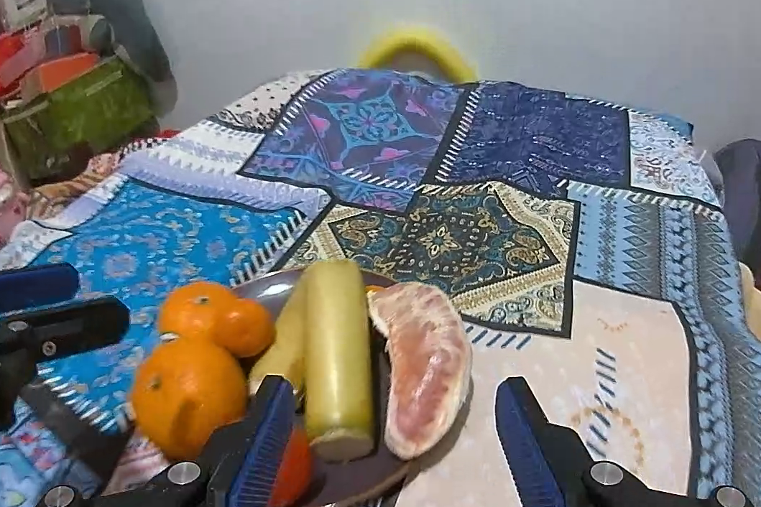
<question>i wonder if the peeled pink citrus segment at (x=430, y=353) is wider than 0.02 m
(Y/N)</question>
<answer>Y</answer>
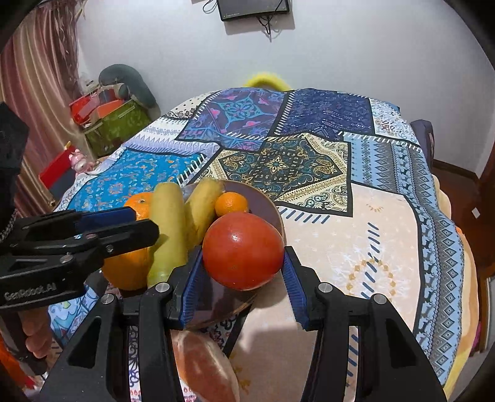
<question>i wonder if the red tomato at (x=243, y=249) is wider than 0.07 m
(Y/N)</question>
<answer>N</answer>
